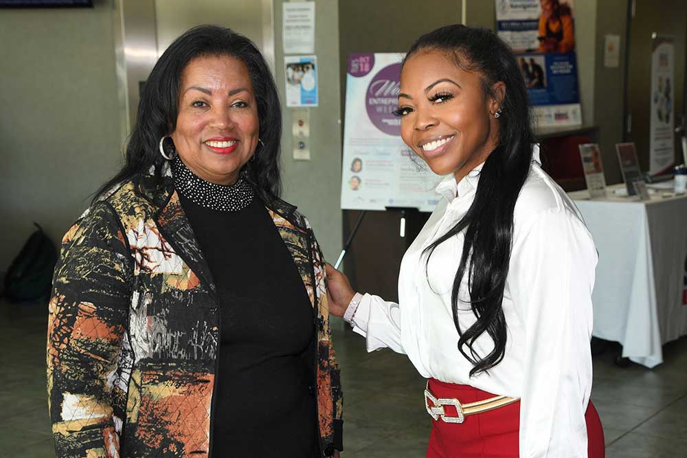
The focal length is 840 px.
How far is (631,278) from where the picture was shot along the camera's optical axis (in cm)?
508

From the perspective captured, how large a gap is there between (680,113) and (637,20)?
6.16 feet

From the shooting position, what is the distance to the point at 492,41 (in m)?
1.81

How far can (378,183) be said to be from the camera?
5.70m

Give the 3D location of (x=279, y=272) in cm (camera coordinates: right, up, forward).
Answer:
(-15, -10, 198)

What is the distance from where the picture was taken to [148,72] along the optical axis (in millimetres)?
7180

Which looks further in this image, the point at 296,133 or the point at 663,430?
the point at 296,133

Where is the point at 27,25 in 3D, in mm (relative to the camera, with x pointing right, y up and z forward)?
(-2866, 1845, 7574)

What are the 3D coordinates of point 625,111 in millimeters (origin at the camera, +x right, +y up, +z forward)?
(3249, 1350, 9633)

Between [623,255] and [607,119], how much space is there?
15.1 ft

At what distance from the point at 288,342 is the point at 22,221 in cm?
660

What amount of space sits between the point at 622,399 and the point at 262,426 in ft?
10.6

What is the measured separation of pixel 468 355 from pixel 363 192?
404cm

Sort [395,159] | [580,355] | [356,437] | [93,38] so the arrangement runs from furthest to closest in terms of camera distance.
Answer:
[93,38] → [395,159] → [356,437] → [580,355]

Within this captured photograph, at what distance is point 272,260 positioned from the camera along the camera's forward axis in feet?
6.53

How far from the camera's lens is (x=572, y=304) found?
1565mm

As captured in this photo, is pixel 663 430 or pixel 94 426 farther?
pixel 663 430

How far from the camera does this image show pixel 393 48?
6461mm

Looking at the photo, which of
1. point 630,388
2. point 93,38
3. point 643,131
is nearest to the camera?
point 630,388

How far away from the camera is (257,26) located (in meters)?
6.46

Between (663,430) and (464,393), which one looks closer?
(464,393)

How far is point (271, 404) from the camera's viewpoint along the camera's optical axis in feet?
6.15

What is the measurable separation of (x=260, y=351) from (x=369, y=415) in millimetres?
2617
